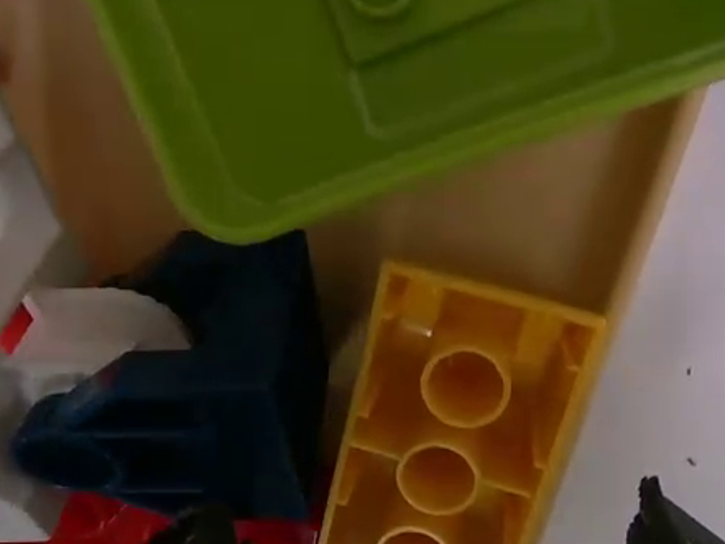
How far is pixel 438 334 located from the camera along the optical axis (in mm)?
99

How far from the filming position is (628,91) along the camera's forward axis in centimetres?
5.7

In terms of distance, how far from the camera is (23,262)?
96mm

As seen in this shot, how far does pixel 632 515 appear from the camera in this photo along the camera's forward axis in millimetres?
119

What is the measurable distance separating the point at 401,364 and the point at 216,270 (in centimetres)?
3.3

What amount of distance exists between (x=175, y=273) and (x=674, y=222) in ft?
0.273

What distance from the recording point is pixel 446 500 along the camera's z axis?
0.324 ft

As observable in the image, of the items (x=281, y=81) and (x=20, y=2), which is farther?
(x=20, y=2)

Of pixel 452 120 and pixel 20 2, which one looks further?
pixel 20 2

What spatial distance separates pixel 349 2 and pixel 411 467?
67 mm

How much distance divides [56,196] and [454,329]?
81mm

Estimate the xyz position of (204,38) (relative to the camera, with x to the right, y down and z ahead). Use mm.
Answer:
(-17, -25, 71)

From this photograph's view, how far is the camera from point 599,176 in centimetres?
10.2

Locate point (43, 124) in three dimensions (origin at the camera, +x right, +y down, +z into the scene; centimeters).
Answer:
(-5.8, -2.7, 12.4)

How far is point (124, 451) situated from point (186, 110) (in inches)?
1.90

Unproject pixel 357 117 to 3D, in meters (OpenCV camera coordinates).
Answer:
(0.000, -0.020, 0.083)

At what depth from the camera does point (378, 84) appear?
0.083 m

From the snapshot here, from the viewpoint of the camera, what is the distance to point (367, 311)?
0.118 metres

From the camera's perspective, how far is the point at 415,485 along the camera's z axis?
0.324 feet

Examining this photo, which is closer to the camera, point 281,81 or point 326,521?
point 281,81

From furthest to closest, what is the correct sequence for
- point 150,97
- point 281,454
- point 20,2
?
point 20,2
point 281,454
point 150,97

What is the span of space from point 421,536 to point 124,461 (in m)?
0.048

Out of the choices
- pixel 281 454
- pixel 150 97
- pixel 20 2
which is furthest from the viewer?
pixel 20 2
